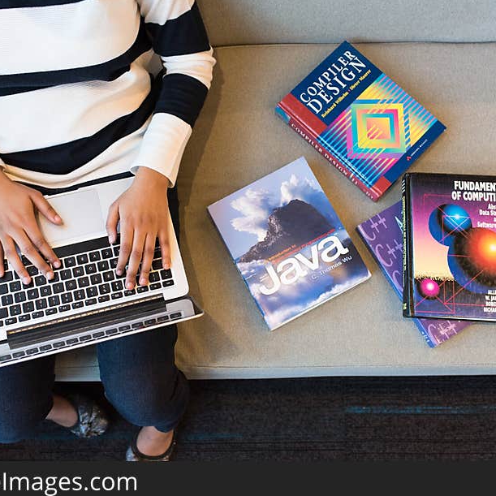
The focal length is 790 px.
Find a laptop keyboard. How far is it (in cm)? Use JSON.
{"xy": [66, 283], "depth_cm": 119.9}
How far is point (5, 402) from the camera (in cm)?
126.1
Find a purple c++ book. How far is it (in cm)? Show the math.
Position in the image: (392, 267)
Edge pixels: (373, 217), (442, 342)
Span in the image = sqrt((442 - 373)^2 + (342 - 217)^2) = 143 px
Actual span ≈ 24.2 cm
Distance from the camera = focal length * actual span / span in the image = 790 * 24.2 / 143 = 133.7 cm
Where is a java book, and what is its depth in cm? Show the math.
Position in the image: (288, 243)
Edge pixels: (254, 182), (321, 302)
Span in the image = sqrt((321 - 254)^2 + (302 - 182)^2) = 137 px
Actual span ≈ 23.1 cm
Distance from the camera = focal length * actual span / span in the image = 790 * 23.1 / 137 = 133.2 cm
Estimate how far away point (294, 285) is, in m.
1.308
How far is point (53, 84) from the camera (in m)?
1.222
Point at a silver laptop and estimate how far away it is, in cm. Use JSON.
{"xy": [70, 289], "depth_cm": 119.7}
